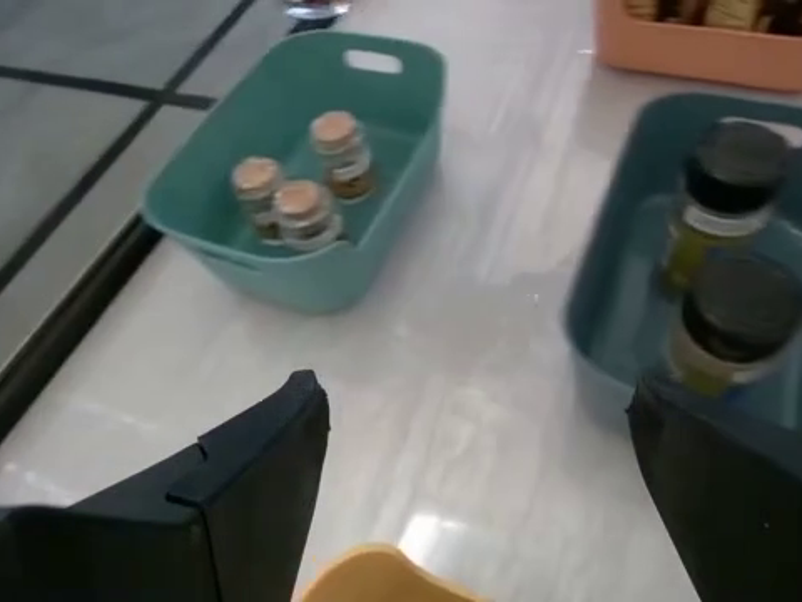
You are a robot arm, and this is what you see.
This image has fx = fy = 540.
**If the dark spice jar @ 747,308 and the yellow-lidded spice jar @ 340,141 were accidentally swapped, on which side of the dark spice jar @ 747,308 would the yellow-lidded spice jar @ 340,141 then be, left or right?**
right

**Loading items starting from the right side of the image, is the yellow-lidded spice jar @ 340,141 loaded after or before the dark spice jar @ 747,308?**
after

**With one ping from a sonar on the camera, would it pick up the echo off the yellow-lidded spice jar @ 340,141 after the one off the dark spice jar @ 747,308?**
yes

